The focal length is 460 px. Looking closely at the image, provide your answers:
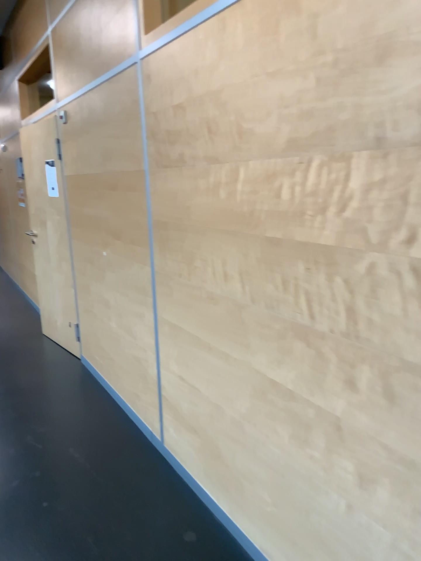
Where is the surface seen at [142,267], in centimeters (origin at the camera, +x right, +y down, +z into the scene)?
(-36, -4, 251)

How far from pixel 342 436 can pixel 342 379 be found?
0.57ft

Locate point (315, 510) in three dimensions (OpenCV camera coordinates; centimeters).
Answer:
(34, 76, 148)

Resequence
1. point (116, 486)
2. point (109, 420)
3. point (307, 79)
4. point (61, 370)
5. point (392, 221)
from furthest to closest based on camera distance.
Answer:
point (61, 370) → point (109, 420) → point (116, 486) → point (307, 79) → point (392, 221)

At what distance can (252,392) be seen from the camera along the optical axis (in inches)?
68.0

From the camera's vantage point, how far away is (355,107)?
114cm

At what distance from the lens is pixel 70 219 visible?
143 inches

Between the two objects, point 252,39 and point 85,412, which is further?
point 85,412

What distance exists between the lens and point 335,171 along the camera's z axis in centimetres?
122

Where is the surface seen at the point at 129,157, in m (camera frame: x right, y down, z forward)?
(-0.43, -0.63, 2.48)

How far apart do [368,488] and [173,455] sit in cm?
141

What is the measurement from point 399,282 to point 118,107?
1.97 m

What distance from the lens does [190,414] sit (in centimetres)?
222

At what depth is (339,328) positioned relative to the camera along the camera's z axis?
1.28 m

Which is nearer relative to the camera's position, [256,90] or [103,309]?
[256,90]

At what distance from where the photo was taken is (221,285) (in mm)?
1809

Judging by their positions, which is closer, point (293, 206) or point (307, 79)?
point (307, 79)

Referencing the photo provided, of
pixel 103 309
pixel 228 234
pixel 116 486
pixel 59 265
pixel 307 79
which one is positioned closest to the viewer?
pixel 307 79

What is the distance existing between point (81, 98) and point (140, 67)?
1029mm

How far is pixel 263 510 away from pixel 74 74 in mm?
2859

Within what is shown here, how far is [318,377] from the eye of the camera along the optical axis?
1393mm

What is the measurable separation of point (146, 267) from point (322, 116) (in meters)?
1.41

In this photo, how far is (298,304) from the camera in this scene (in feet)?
4.67
